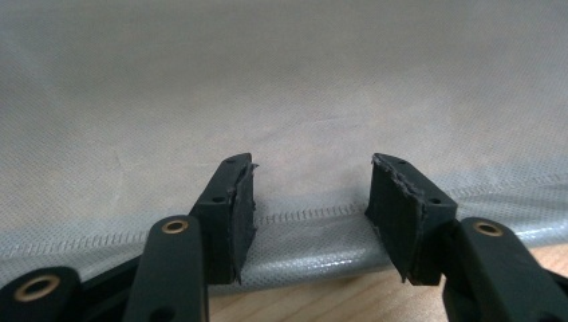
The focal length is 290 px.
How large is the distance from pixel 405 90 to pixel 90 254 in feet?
0.479

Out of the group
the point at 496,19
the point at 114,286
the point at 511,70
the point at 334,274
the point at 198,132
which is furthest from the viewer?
the point at 496,19

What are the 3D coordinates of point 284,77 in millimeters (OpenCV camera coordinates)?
(0, -42, 146)

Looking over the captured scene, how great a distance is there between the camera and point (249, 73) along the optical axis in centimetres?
14.7

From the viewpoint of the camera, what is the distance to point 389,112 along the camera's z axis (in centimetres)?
13.4

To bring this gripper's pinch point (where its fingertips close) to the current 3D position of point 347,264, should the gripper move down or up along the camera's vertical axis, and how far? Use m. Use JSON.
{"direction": "down", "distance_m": 0.027}

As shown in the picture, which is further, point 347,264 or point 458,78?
point 458,78

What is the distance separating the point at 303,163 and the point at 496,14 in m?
0.158

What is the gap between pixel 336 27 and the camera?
0.166m

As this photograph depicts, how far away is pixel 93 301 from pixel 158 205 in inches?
2.04

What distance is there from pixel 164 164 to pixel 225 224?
0.209 ft

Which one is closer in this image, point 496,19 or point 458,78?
point 458,78

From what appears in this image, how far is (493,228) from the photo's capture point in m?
0.063

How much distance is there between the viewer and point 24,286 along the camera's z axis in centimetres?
5.5

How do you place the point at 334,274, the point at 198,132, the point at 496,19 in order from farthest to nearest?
1. the point at 496,19
2. the point at 198,132
3. the point at 334,274

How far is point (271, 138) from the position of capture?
0.416 ft

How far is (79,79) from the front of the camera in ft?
0.477

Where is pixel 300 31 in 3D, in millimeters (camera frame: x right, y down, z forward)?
(9, -74, 165)

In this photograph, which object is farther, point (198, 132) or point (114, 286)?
point (198, 132)

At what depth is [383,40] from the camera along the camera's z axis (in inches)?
6.31

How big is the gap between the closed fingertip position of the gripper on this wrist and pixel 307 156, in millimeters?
13

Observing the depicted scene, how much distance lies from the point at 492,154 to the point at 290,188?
0.087m

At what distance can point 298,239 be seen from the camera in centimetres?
10.2

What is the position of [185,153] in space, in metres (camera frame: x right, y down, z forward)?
(-0.042, -0.003, 0.123)

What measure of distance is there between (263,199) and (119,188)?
0.057 m

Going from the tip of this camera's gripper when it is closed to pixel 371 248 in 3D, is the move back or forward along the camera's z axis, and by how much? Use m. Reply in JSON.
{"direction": "back", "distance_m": 0.020}

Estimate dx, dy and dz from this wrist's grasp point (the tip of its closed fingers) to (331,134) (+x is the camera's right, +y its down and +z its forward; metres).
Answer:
(0.011, -0.019, 0.014)
